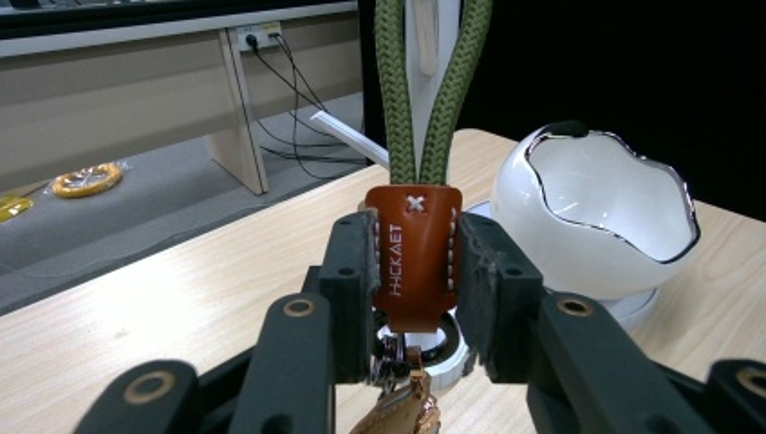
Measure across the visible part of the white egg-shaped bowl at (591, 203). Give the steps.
Actual span: about 12.4 cm
Edges: (536, 131), (656, 288)
Span in pixels = sqrt((656 - 536)^2 + (288 - 131)^2) = 198 px
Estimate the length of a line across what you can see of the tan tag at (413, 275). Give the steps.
Actual span: about 3.7 cm
Edges: (413, 185), (413, 331)
Span in pixels = 331 - 185 = 146 px
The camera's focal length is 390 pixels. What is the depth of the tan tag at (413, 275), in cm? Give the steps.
Distance = focal length * actual span / span in pixels = 390 * 3.7 / 146 = 9.9 cm
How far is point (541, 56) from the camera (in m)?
0.74
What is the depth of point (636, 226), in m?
0.29
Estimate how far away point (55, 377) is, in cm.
25.7
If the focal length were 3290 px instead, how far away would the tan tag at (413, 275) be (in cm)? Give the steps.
Distance = focal length * actual span / span in pixels = 3290 * 3.7 / 146 = 83.4 cm
